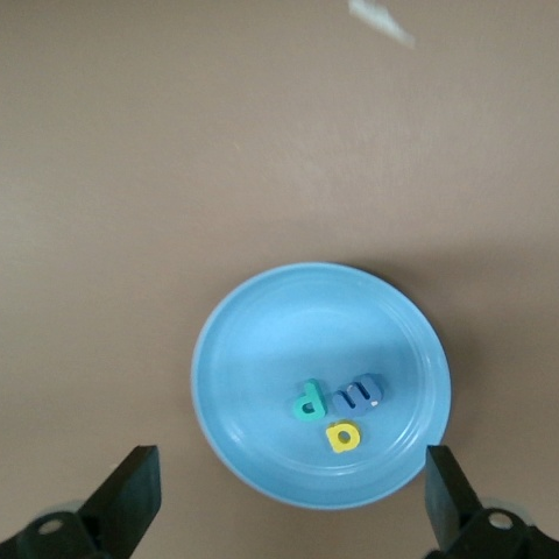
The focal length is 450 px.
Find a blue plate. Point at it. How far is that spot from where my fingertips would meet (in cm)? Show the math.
Where the fingertips would meet: pixel (294, 455), depth ≈ 16.4 cm
Blue plate: pixel (261, 351), depth ≈ 35.9 cm
Ahead = object depth − fingertip depth = 35.9 − 16.4 = 19.5 cm
Right of the fingertips ≈ -3.8 cm
Down from the fingertips ≈ -0.9 cm
Straight-line distance = √(ahead² + right² + down²) = √(19.5² + (-3.8)² + (-0.9)²) = 19.9 cm
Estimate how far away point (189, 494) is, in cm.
40.1
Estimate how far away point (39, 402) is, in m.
0.403
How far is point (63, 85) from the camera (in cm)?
35.0
